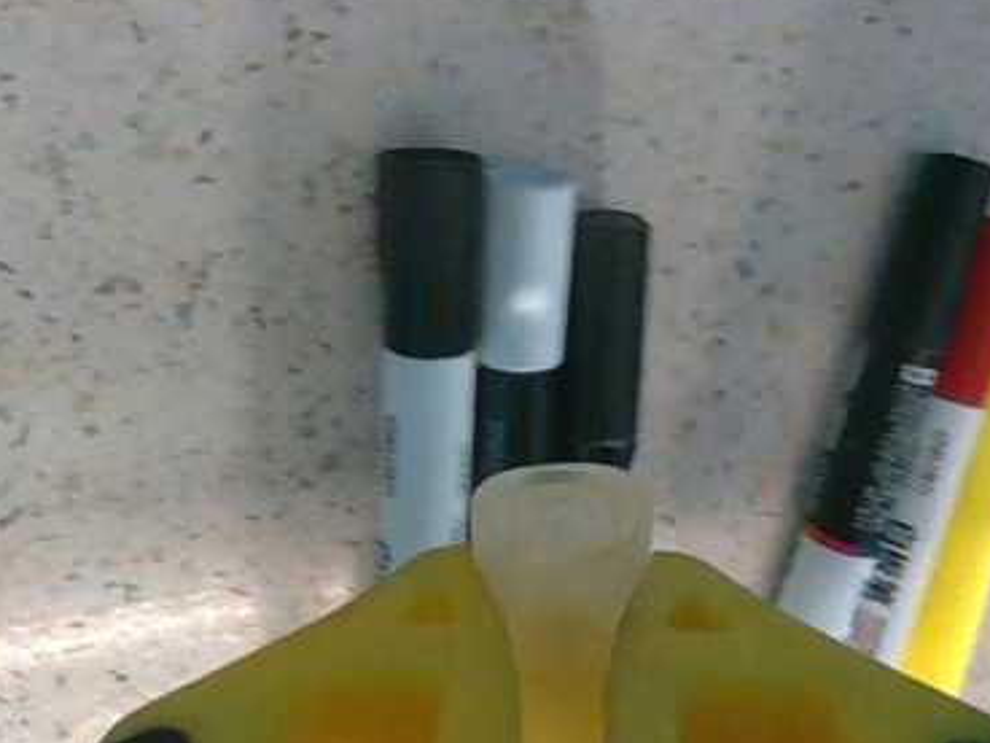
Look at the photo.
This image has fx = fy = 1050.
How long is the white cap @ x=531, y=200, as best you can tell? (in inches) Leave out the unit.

1.3

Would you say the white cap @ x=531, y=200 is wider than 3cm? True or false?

False

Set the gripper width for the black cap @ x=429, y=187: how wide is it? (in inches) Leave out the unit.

0.6

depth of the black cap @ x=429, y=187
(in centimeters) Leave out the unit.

15.6

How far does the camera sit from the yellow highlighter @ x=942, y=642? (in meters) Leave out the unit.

0.230

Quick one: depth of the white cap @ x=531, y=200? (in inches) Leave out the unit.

6.5

